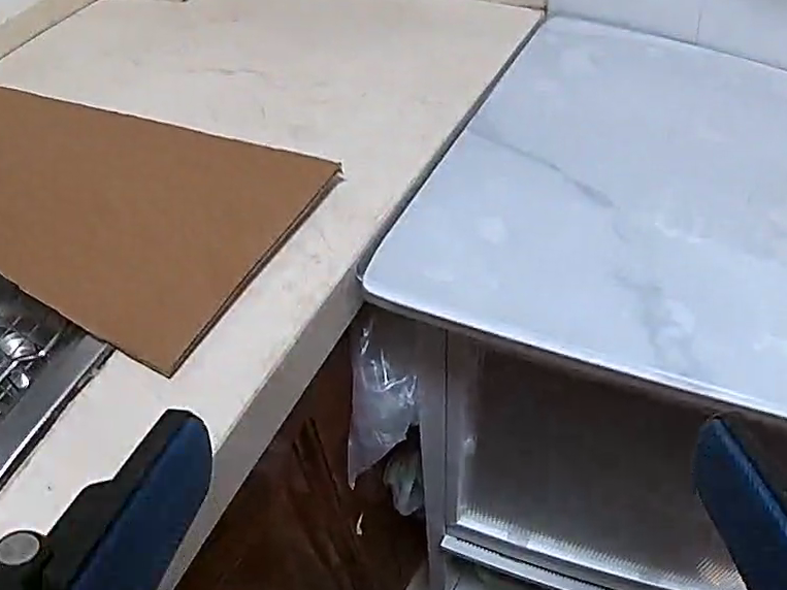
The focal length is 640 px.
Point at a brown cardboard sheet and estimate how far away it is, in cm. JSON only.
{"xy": [136, 228], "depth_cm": 34.3}
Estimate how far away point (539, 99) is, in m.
0.47
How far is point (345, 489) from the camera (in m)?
0.47
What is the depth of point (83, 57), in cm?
55.2
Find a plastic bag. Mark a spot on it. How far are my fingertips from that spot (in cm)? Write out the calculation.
Where the fingertips would meet: pixel (445, 408), depth: about 13.1 cm
Plastic bag: pixel (383, 345), depth: about 38.8 cm
Ahead = object depth - fingertip depth = 38.8 - 13.1 = 25.7 cm
Right of the fingertips: about -3.9 cm
Down from the fingertips: about 2.8 cm
Total distance = sqrt(ahead^2 + right^2 + down^2) = sqrt(25.7^2 + (-3.9)^2 + 2.8^2) = 26.1 cm
